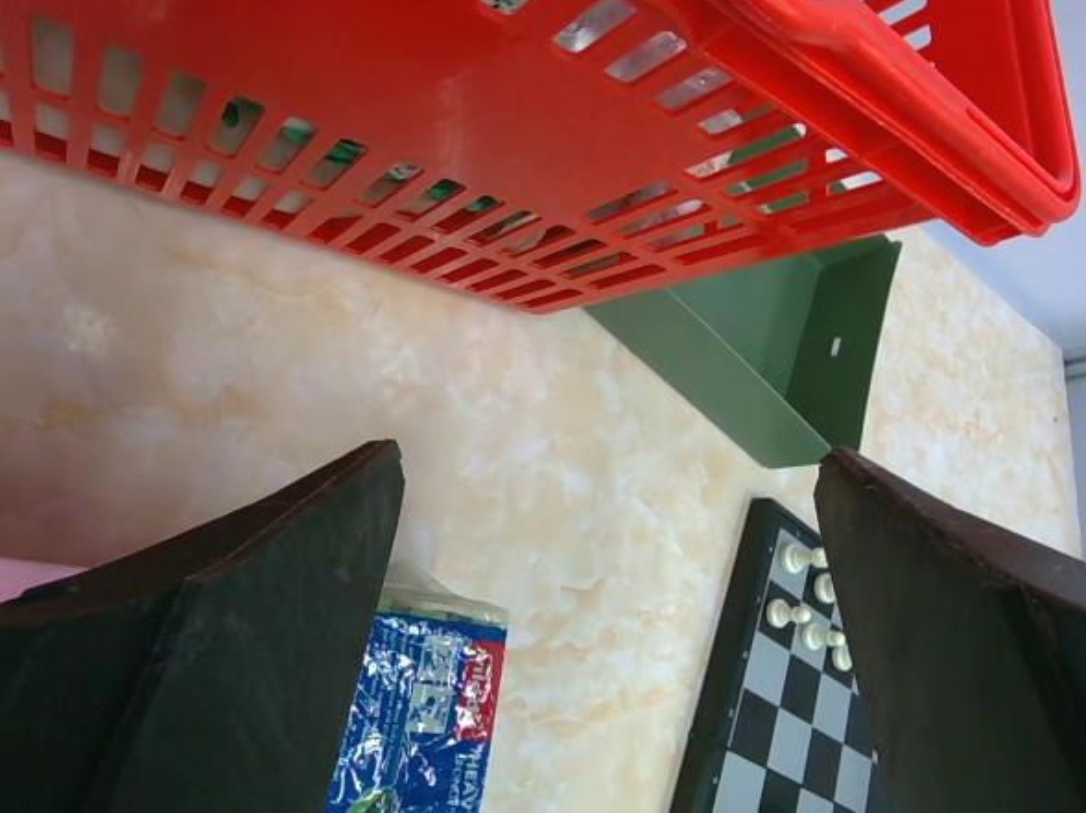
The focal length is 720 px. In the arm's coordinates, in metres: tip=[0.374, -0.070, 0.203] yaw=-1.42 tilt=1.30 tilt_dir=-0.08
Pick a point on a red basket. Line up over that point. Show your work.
Red basket: at (519, 176)
Going straight down, the gripper lands at: (313, 540)
Gap right in the picture ~ 0.006 m
Gap up in the picture ~ 0.100 m
Picture right, in the arm's axes = (cos(yaw), sin(yaw)) = (cos(-1.42), sin(-1.42)) = (0.150, -0.989)
Picture up, in the arm's axes = (-sin(yaw), cos(yaw)) = (0.989, 0.150)
Move = gap right * picture right + gap up * picture up = 0.006 * (0.150, -0.989) + 0.100 * (0.989, 0.150) = (0.100, 0.009) m
Goal = tip + move = (0.374, -0.070) + (0.100, 0.009) = (0.474, -0.061) m
Length of the move = sqrt(0.100**2 + 0.009**2) = 0.100 m
Lined up before moving (within 0.02 m)? 0.100 >= 0.02, so no
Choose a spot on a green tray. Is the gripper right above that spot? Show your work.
Green tray: at (767, 343)
Going straight down, the gripper lands at: (313, 540)
Gap right in the picture ~ 0.282 m
Gap up in the picture ~ 0.153 m
Picture right, in the arm's axes = (cos(yaw), sin(yaw)) = (cos(-1.42), sin(-1.42)) = (0.150, -0.989)
Picture up, in the arm's axes = (-sin(yaw), cos(yaw)) = (0.989, 0.150)
Move = gap right * picture right + gap up * picture up = 0.282 * (0.150, -0.989) + 0.153 * (0.989, 0.150) = (0.194, -0.256) m
Goal = tip + move = (0.374, -0.070) + (0.194, -0.256) = (0.568, -0.326) m
Length of the move = sqrt(0.194**2 + (-0.256)**2) = 0.321 m
Lined up (within 0.02 m)? 0.321 >= 0.02, so no
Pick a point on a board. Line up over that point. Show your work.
Board: at (780, 740)
Going straight down, the gripper lands at: (313, 540)
Gap right in the picture ~ 0.266 m
Gap up in the picture ~ -0.091 m
Picture right, in the arm's axes = (cos(yaw), sin(yaw)) = (cos(-1.42), sin(-1.42)) = (0.150, -0.989)
Picture up, in the arm's axes = (-sin(yaw), cos(yaw)) = (0.989, 0.150)
Move = gap right * picture right + gap up * picture up = 0.266 * (0.150, -0.989) + (-0.091) * (0.989, 0.150) = (-0.050, -0.277) m
Goal = tip + move = (0.374, -0.070) + (-0.050, -0.277) = (0.324, -0.347) m
Length of the move = sqrt((-0.050)**2 + (-0.277)**2) = 0.281 m
Lined up before moving (within 0.02 m)? 0.281 >= 0.02, so no
